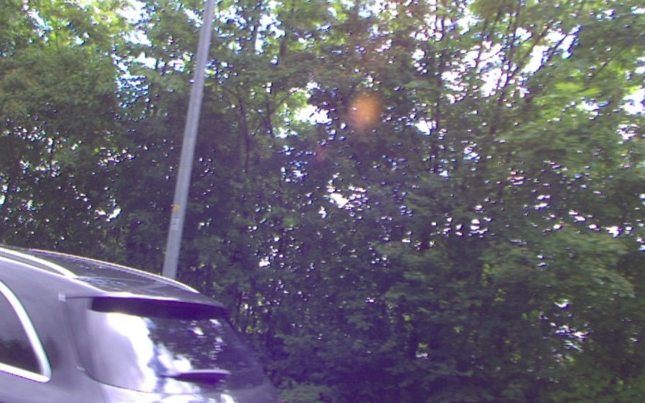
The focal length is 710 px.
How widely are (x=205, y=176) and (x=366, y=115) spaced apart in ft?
6.76

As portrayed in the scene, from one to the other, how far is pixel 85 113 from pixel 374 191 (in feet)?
11.6

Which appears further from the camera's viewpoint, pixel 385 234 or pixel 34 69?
pixel 34 69

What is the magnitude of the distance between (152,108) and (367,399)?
5.18 m

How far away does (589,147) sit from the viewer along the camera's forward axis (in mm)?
6551

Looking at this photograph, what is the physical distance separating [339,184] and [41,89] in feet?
13.8

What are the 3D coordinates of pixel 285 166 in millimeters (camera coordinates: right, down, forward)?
(-443, -376, 8166)

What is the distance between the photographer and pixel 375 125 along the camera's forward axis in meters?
9.63

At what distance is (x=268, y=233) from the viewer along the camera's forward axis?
362 inches

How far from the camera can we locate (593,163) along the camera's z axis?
22.1 ft

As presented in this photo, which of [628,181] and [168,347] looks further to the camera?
[628,181]

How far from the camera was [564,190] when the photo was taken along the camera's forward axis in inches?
277

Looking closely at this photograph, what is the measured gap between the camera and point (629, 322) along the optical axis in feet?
24.8

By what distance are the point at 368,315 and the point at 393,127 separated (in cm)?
265

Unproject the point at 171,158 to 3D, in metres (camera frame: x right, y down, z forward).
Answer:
(-1.83, -0.50, 8.49)

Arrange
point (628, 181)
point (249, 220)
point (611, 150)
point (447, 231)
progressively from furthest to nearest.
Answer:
point (249, 220) → point (447, 231) → point (611, 150) → point (628, 181)

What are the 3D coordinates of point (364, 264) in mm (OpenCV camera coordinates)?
(436, 655, 7541)

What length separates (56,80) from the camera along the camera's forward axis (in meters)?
8.33

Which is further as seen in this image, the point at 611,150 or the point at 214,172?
the point at 214,172

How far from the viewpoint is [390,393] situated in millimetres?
8164

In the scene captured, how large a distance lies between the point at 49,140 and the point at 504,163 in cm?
557

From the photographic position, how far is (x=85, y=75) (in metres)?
8.26

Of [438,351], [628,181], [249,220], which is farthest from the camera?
[249,220]
